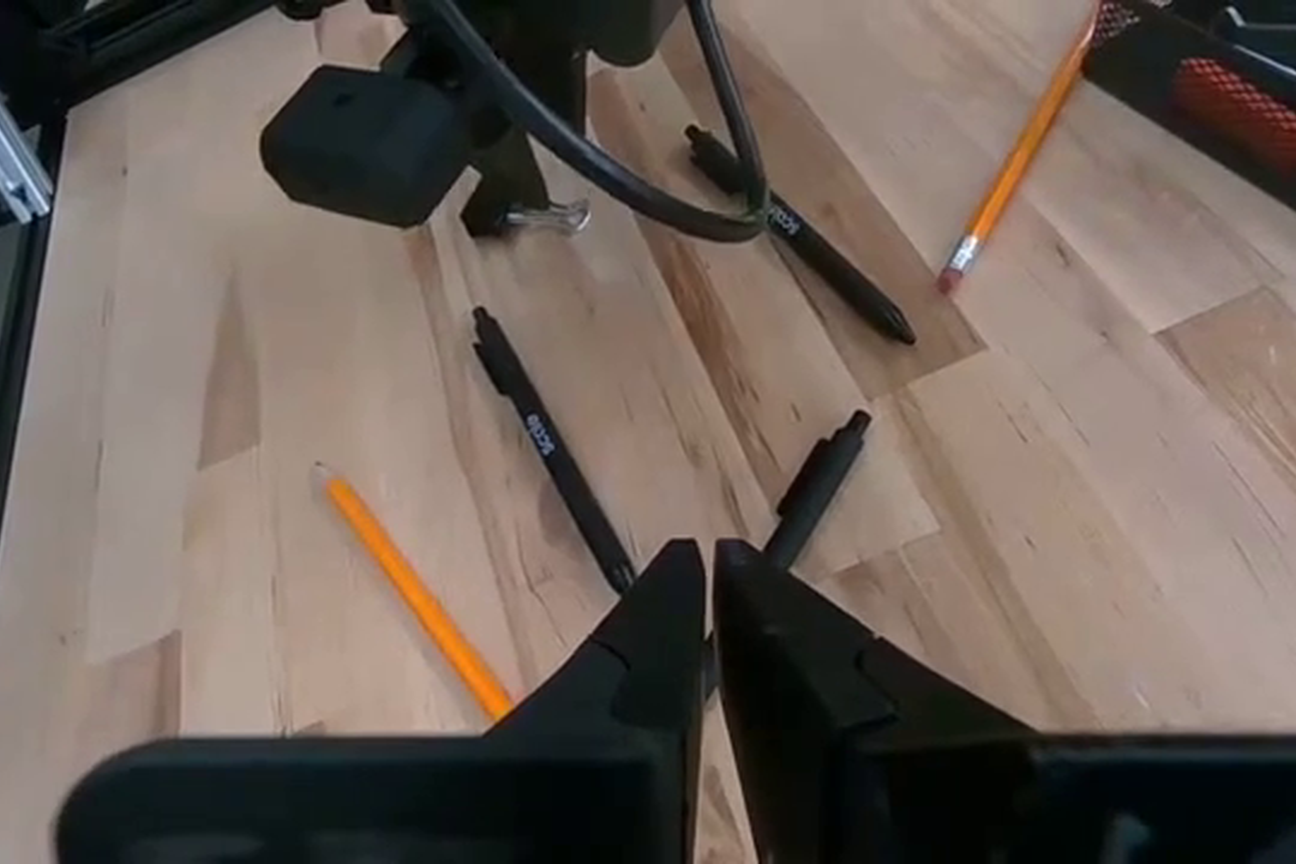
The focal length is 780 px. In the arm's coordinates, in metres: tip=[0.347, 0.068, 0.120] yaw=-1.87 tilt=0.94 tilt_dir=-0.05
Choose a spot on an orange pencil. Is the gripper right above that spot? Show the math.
Orange pencil: at (349, 502)
Where the gripper would land: (833, 730)
Error right in the picture ≈ -0.164 m
Error up in the picture ≈ 0.087 m
Picture right, in the arm's axes = (cos(yaw), sin(yaw)) = (cos(-1.87), sin(-1.87)) = (-0.295, -0.956)
Picture up, in the arm's axes = (-sin(yaw), cos(yaw)) = (0.956, -0.295)
Move = error right × picture right + error up × picture up = -0.164 × (-0.295, -0.956) + 0.087 × (0.956, -0.295) = (0.132, 0.131) m
Goal = tip + move = (0.347, 0.068) + (0.132, 0.131) = (0.479, 0.199) m
Distance to move = √(0.132² + 0.131²) = 0.186 m
Lined up (within 0.02 m)? 0.186 ≥ 0.02, so no
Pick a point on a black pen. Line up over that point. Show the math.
Black pen: at (716, 164)
Where the gripper would land: (833, 730)
Error right in the picture ≈ -0.018 m
Error up in the picture ≈ 0.219 m
Picture right, in the arm's axes = (cos(yaw), sin(yaw)) = (cos(-1.87), sin(-1.87)) = (-0.295, -0.956)
Picture up, in the arm's axes = (-sin(yaw), cos(yaw)) = (0.956, -0.295)
Move = error right × picture right + error up × picture up = -0.018 × (-0.295, -0.956) + 0.219 × (0.956, -0.295) = (0.215, -0.047) m
Goal = tip + move = (0.347, 0.068) + (0.215, -0.047) = (0.562, 0.021) m
Distance to move = √(0.215² + (-0.047)²) = 0.220 m
Lined up to begin with (within 0.02 m)? 0.220 ≥ 0.02, so no
